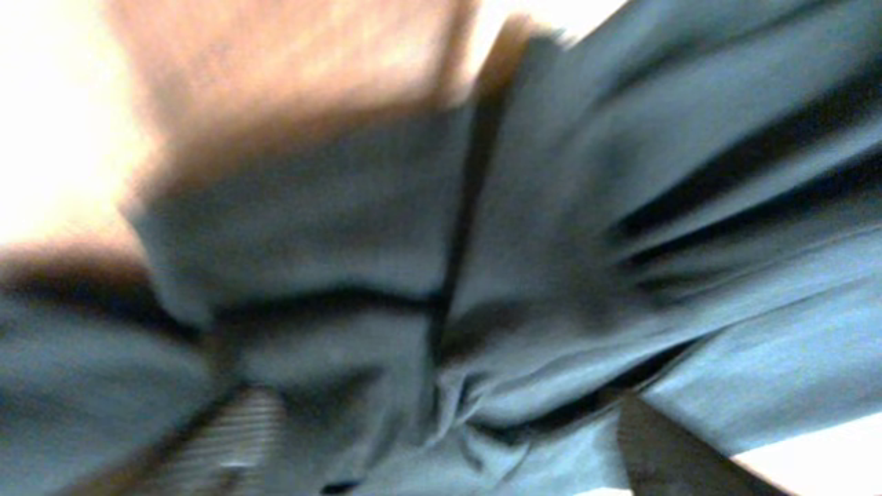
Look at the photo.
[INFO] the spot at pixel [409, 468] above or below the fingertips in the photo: below
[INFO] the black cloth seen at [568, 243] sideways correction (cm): right 3.8
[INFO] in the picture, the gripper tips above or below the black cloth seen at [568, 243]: below
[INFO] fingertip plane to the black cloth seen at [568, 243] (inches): 2.0
